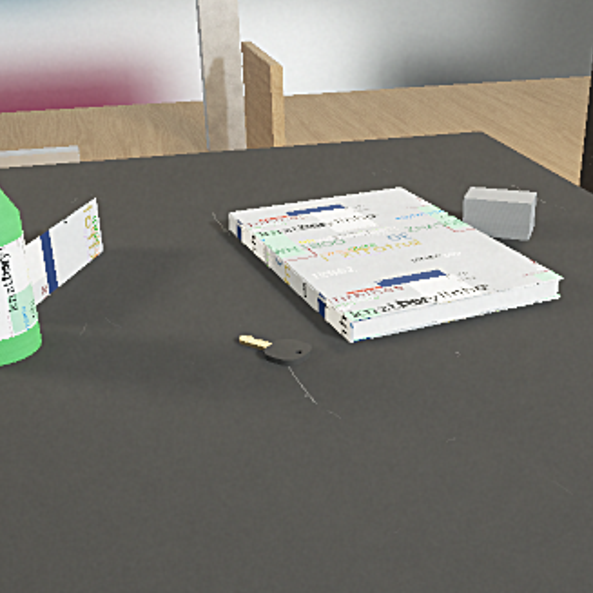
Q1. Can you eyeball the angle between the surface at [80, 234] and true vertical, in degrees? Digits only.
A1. 0

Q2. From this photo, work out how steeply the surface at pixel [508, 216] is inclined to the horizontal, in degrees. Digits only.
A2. 90

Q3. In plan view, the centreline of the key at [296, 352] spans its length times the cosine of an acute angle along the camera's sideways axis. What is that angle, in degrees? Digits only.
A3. 35

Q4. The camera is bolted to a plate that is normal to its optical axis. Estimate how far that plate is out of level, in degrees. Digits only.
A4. 67

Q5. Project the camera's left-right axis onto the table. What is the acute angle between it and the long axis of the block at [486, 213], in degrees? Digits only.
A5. 20

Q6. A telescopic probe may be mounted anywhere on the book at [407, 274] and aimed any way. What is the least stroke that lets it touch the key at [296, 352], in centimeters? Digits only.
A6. 2.5

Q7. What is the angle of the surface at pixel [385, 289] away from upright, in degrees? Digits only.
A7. 90

